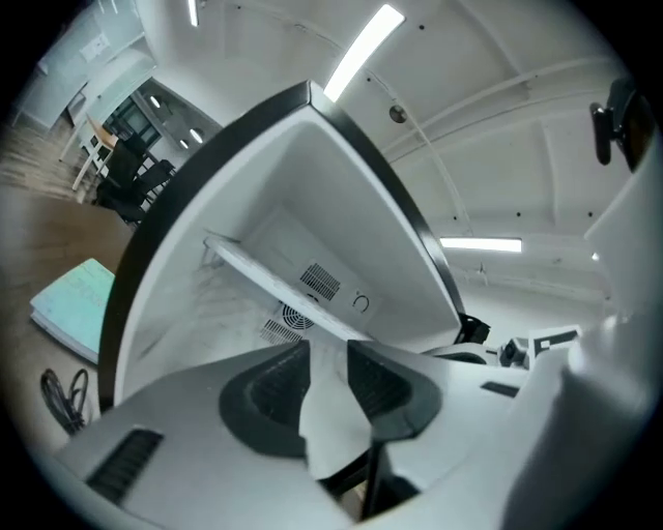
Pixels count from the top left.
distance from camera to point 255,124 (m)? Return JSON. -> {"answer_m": 0.073}
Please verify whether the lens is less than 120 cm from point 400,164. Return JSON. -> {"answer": false}
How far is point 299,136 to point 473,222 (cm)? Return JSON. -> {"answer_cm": 320.1}
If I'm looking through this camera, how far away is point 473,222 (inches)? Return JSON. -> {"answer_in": 80.7}
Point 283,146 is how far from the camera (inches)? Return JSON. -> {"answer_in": 3.8}
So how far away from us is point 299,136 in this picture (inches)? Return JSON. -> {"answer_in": 3.7}
